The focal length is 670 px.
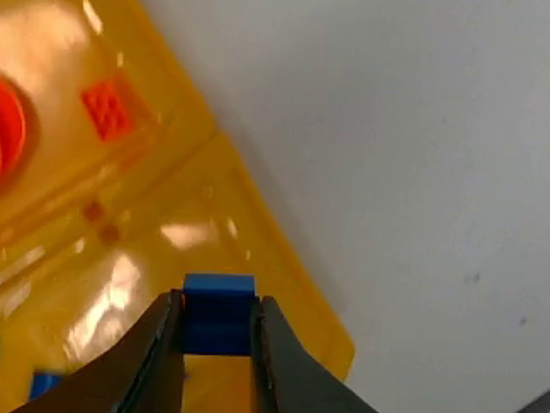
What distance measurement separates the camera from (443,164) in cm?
33.2

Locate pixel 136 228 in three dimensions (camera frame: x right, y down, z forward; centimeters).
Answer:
(-4.7, 0.8, 22.6)

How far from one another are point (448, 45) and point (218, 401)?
0.273 m

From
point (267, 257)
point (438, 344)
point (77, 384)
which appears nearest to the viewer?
point (77, 384)

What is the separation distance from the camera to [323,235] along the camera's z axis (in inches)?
12.75

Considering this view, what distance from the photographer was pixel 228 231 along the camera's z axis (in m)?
0.269

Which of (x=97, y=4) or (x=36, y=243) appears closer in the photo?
(x=36, y=243)

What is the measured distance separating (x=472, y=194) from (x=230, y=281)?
0.723 ft

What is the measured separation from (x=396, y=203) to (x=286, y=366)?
0.778ft

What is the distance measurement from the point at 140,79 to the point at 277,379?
179 mm

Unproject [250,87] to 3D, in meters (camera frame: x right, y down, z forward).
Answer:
(-0.011, -0.054, 0.305)

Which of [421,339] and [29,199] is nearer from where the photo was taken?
[29,199]

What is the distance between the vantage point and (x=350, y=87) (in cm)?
31.5

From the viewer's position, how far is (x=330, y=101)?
1.030 ft

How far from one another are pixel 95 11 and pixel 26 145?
7.2cm

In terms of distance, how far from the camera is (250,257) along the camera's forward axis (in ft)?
0.892

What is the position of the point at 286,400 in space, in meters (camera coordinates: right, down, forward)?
(0.001, 0.025, 0.086)

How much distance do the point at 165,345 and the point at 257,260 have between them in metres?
0.165

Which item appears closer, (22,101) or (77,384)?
(77,384)

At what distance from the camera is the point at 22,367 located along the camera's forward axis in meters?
0.298

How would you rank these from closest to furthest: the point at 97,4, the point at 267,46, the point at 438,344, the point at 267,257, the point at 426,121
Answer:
1. the point at 97,4
2. the point at 267,257
3. the point at 267,46
4. the point at 426,121
5. the point at 438,344

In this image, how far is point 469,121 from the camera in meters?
0.331

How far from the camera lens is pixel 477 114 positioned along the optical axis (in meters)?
0.332
